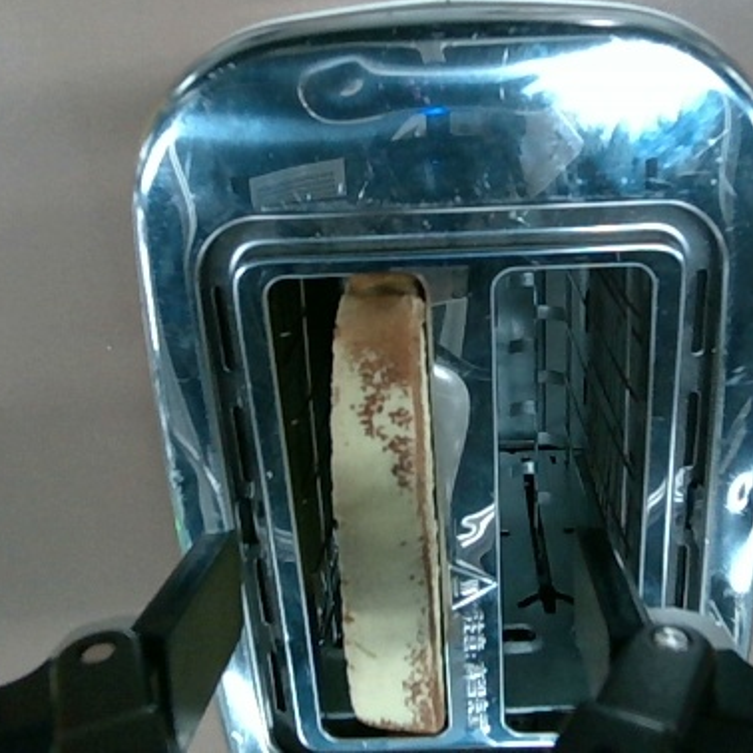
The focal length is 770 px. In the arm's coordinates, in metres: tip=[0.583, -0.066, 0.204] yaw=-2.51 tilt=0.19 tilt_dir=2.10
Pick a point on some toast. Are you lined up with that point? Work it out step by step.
Toast: at (383, 495)
Spot straight below the gripper: (406, 558)
Offset right in the picture ≈ -0.003 m
Offset up in the picture ≈ 0.017 m
Picture right, in the arm's axes = (cos(yaw), sin(yaw)) = (cos(-2.51), sin(-2.51)) = (-0.807, -0.590)
Picture up, in the arm's axes = (-sin(yaw), cos(yaw)) = (0.590, -0.807)
Move = offset right × picture right + offset up × picture up = -0.003 × (-0.807, -0.590) + 0.017 × (0.590, -0.807) = (0.012, -0.012) m
Target = tip + move = (0.583, -0.066) + (0.012, -0.012) = (0.595, -0.078) m
Length of the move = √(0.012² + (-0.012)²) = 0.017 m
Lined up (within 0.02 m)? 0.017 < 0.02, so yes
